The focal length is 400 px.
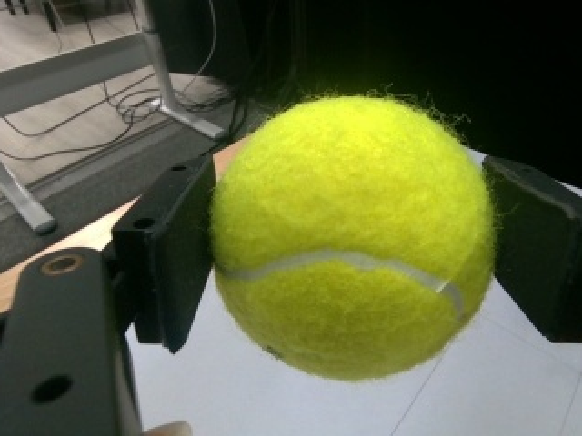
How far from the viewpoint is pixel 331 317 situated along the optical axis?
0.274ft

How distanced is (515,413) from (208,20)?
1931 mm

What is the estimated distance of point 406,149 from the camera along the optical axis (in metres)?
0.09

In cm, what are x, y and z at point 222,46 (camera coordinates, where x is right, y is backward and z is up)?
(-31.3, -186.0, 80.0)

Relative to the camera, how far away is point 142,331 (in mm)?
87

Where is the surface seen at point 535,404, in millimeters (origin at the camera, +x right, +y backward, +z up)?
(184, -281, -140)

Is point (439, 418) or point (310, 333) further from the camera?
point (439, 418)

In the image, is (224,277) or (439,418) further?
(439,418)

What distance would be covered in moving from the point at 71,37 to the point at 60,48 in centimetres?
21.1

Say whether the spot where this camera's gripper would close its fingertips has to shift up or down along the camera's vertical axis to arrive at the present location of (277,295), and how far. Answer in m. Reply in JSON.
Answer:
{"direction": "down", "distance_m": 0.022}

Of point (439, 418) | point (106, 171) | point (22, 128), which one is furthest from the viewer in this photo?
point (22, 128)

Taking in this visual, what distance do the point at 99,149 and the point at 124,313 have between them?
1.98 metres

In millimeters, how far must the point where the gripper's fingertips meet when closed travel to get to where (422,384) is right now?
250

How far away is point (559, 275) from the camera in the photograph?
7.8 centimetres

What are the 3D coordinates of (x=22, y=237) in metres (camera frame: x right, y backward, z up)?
(-0.930, -1.442, -0.066)

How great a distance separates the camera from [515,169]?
9.7 centimetres

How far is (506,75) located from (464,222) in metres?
1.15

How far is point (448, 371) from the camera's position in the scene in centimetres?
30.4

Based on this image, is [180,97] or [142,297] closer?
[142,297]

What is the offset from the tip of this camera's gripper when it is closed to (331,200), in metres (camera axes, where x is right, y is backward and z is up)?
(-0.005, 0.026, -0.001)

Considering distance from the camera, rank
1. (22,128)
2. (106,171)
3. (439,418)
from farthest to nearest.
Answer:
(22,128) > (106,171) > (439,418)

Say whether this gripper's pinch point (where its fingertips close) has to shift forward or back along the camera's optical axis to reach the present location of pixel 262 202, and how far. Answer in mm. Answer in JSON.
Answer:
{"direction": "back", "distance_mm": 19}

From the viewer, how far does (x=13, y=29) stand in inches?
126.12

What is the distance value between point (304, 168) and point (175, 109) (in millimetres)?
2067

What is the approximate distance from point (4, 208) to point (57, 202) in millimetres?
186

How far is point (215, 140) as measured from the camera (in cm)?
182.7

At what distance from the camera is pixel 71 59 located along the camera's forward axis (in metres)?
1.61
